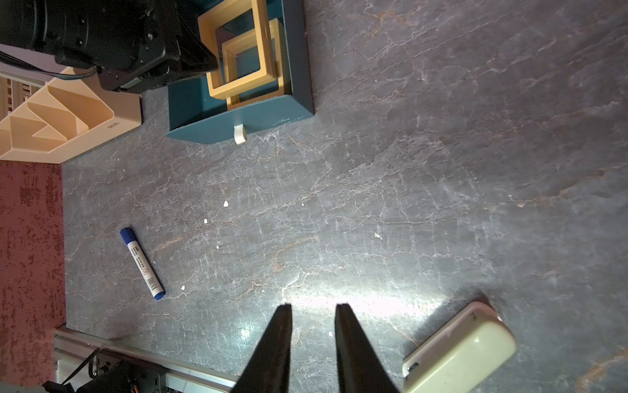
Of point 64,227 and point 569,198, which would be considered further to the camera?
point 64,227

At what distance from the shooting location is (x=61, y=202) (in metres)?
0.57

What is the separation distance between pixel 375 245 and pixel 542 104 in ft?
0.62

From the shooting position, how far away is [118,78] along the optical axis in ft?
0.68

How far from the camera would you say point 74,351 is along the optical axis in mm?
496

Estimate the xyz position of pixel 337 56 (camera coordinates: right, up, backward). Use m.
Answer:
(0.034, 0.151, -0.263)

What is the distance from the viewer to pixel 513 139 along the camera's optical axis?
0.652 feet

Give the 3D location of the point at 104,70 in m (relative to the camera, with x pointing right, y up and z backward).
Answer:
(-0.198, 0.109, -0.212)

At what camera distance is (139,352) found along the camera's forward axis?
1.323 ft

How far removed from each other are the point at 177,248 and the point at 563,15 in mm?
526

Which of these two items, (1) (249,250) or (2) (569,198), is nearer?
(2) (569,198)

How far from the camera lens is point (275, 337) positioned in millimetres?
74

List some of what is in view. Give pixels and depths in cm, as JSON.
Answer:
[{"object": "tan slotted file rack", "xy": [61, 115], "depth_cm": 42.0}, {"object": "pale green cylinder", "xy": [458, 351], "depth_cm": 18.1}, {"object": "blue-capped marker", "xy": [143, 264], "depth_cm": 38.7}, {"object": "tan-yellow brooch box", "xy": [244, 87], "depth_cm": 26.2}]

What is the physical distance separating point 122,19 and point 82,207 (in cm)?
51.0

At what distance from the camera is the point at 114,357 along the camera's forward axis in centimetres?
41.8

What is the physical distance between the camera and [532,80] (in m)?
0.19

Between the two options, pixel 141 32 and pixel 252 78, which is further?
pixel 252 78

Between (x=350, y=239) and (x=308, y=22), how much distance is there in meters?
0.26
